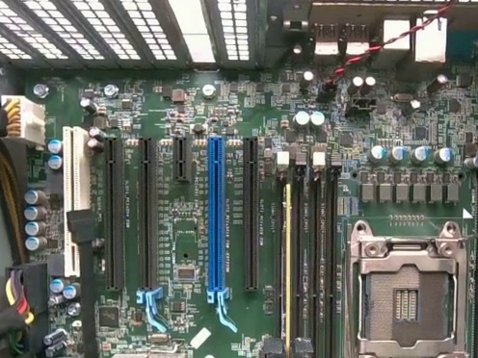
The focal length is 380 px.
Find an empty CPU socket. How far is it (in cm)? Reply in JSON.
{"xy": [406, 301], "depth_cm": 23.4}
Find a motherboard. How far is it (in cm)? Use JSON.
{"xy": [200, 114], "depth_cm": 22.9}
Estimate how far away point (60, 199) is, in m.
0.227
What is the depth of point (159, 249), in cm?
23.1
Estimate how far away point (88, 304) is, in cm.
22.1
